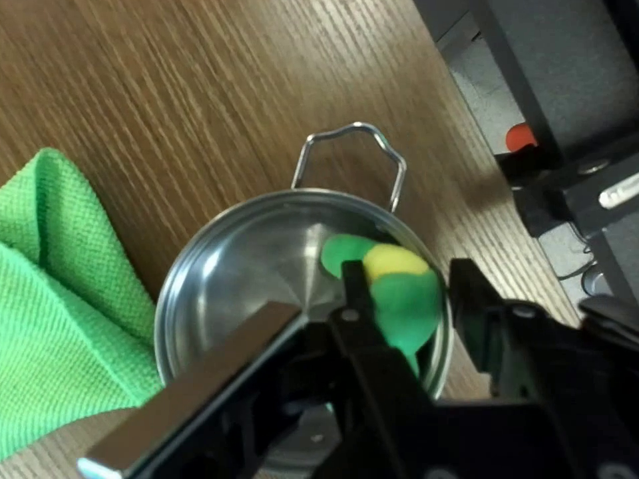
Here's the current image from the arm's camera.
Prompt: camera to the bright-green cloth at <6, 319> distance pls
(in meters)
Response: approx. 0.185 meters

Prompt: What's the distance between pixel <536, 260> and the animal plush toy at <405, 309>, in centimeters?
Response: approx. 8.8 centimeters

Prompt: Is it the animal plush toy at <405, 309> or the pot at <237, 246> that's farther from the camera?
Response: the pot

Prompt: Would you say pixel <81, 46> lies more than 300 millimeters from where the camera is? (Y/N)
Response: N

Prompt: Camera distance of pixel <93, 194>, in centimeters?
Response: approx. 18.7 centimeters

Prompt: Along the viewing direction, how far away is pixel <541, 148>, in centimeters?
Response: approx. 19.1 centimeters

